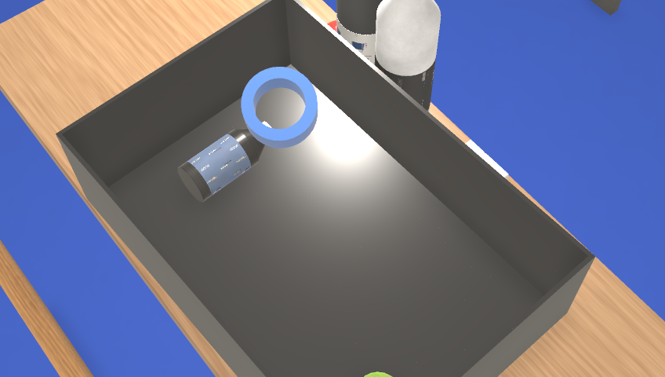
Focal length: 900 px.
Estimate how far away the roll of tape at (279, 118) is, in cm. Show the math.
Actual size ≈ 11.7 cm
Edges: (279, 67), (279, 147)
Apparent size = 147 − 67 = 80 px
Depth = focal length × actual size ÷ apparent size = 900 × 11.7 ÷ 80 = 131.6 cm
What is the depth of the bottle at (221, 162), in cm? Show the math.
Actual size ≈ 12.2 cm
Edges: (187, 187), (255, 139)
Apparent size = √((255 − 187)² + (187 − 139)²) = 83 px
Depth = focal length × actual size ÷ apparent size = 900 × 12.2 ÷ 83 = 132.3 cm
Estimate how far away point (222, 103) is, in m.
1.428
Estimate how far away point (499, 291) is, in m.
1.267
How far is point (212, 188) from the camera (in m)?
1.319
